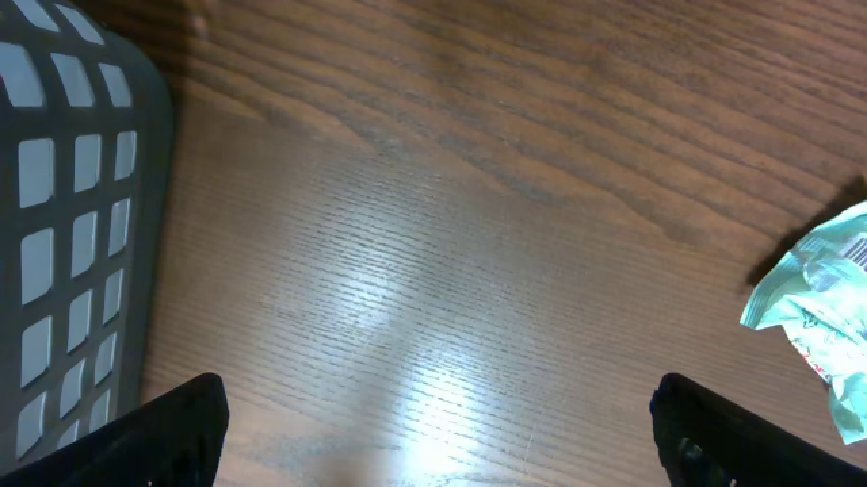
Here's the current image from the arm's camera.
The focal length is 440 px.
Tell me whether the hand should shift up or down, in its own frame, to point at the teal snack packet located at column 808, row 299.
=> It's down.
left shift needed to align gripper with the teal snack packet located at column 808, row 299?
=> no
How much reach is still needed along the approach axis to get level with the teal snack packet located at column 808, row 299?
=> About 5.1 in, forward only.
